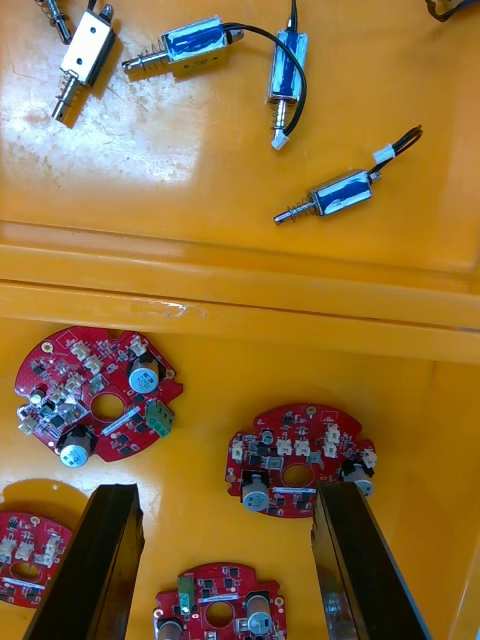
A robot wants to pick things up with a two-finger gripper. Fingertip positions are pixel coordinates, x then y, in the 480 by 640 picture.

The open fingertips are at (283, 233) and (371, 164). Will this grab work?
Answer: No

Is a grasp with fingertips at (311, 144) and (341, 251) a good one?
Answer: Yes

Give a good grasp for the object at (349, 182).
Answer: [[307, 169], [330, 234]]

